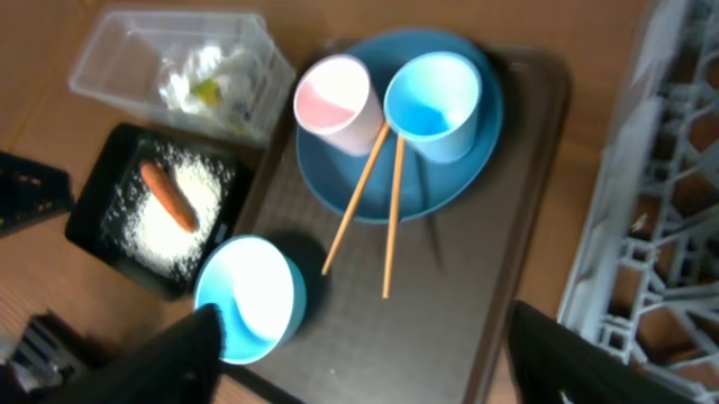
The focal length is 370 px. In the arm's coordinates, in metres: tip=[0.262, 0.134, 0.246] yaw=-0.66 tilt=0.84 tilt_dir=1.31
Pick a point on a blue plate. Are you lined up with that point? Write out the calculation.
Blue plate: pixel (435, 181)
Spot straight below the gripper: (470, 327)
Error right in the image ≈ -0.020 m
Error up in the image ≈ 0.135 m
Image right, in the arm's axes = (cos(yaw), sin(yaw)) = (cos(-0.66), sin(-0.66)) = (0.790, -0.613)
Image up, in the arm's axes = (-sin(yaw), cos(yaw)) = (0.613, 0.790)
Move = error right * image right + error up * image up = -0.020 * (0.790, -0.613) + 0.135 * (0.613, 0.790) = (0.067, 0.119) m
New position = tip + move = (0.262, 0.134) + (0.067, 0.119) = (0.329, 0.253) m
Distance to move = sqrt(0.067^2 + 0.119^2) = 0.137 m
Lined up (within 0.02 m)? 0.137 >= 0.02, so no
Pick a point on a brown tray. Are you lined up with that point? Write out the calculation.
Brown tray: pixel (406, 348)
Spot straight below the gripper: (470, 327)
Error right in the image ≈ -0.058 m
Error up in the image ≈ -0.018 m
Image right, in the arm's axes = (cos(yaw), sin(yaw)) = (cos(-0.66), sin(-0.66)) = (0.790, -0.613)
Image up, in the arm's axes = (-sin(yaw), cos(yaw)) = (0.613, 0.790)
Move = error right * image right + error up * image up = -0.058 * (0.790, -0.613) + (-0.018) * (0.613, 0.790) = (-0.057, 0.021) m
New position = tip + move = (0.262, 0.134) + (-0.057, 0.021) = (0.205, 0.155) m
Distance to move = sqrt((-0.057)^2 + 0.021^2) = 0.061 m
Lined up (within 0.02 m)? 0.061 >= 0.02, so no
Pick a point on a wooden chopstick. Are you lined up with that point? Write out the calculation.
Wooden chopstick: pixel (355, 198)
Spot straight below the gripper: (470, 327)
Error right in the image ≈ -0.085 m
Error up in the image ≈ 0.111 m
Image right, in the arm's axes = (cos(yaw), sin(yaw)) = (cos(-0.66), sin(-0.66)) = (0.790, -0.613)
Image up, in the arm's axes = (-sin(yaw), cos(yaw)) = (0.613, 0.790)
Move = error right * image right + error up * image up = -0.085 * (0.790, -0.613) + 0.111 * (0.613, 0.790) = (0.001, 0.140) m
New position = tip + move = (0.262, 0.134) + (0.001, 0.140) = (0.263, 0.274) m
Distance to move = sqrt(0.001^2 + 0.140^2) = 0.140 m
Lined up (within 0.02 m)? 0.140 >= 0.02, so no
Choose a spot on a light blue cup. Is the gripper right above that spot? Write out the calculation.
Light blue cup: pixel (433, 95)
Spot straight below the gripper: (470, 327)
Error right in the image ≈ -0.009 m
Error up in the image ≈ 0.197 m
Image right, in the arm's axes = (cos(yaw), sin(yaw)) = (cos(-0.66), sin(-0.66)) = (0.790, -0.613)
Image up, in the arm's axes = (-sin(yaw), cos(yaw)) = (0.613, 0.790)
Move = error right * image right + error up * image up = -0.009 * (0.790, -0.613) + 0.197 * (0.613, 0.790) = (0.114, 0.161) m
New position = tip + move = (0.262, 0.134) + (0.114, 0.161) = (0.376, 0.295) m
Distance to move = sqrt(0.114^2 + 0.161^2) = 0.197 m
Lined up (within 0.02 m)? 0.197 >= 0.02, so no
